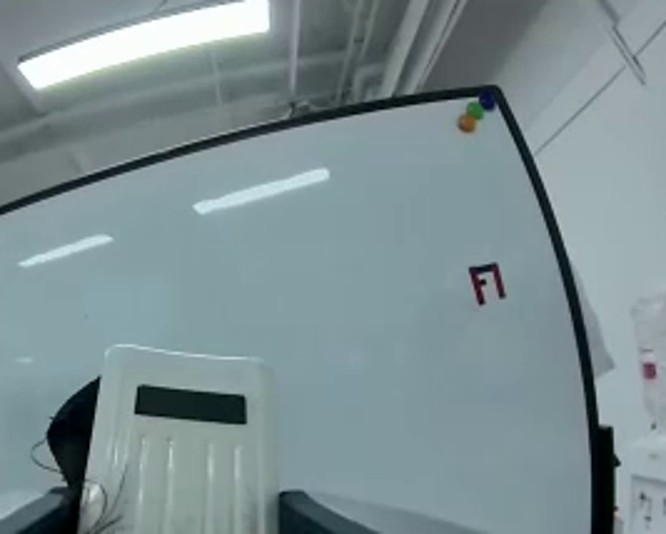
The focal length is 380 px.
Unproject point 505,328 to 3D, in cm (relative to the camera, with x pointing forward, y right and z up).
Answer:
(59.7, 26.2, -8.5)

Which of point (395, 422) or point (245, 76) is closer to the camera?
point (395, 422)

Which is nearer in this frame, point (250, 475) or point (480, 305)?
point (250, 475)

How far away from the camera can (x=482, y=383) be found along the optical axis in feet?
1.877

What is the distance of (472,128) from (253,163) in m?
0.382

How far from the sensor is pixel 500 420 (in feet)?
1.838

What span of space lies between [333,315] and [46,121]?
10.566 feet

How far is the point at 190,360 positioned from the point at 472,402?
21.86 inches

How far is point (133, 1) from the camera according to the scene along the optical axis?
204.5cm

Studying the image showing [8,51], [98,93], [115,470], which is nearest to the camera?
[115,470]

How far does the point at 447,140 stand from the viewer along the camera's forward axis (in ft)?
2.211

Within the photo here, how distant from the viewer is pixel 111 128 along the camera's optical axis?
9.281 ft

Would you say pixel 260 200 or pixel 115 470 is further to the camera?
pixel 260 200

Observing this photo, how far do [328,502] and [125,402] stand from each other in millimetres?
57

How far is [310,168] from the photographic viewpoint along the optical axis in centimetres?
64.1

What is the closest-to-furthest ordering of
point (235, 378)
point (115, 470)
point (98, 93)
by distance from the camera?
1. point (115, 470)
2. point (235, 378)
3. point (98, 93)

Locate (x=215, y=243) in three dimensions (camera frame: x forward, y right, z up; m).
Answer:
(0.593, -0.184, 0.041)

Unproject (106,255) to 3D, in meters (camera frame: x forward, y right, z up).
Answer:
(0.570, -0.382, 0.028)

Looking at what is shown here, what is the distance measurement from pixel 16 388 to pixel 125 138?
3148mm

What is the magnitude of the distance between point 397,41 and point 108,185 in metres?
1.928

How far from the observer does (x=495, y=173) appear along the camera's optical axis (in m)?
0.664

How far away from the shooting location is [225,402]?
0.093 meters

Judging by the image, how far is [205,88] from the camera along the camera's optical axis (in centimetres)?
280.5
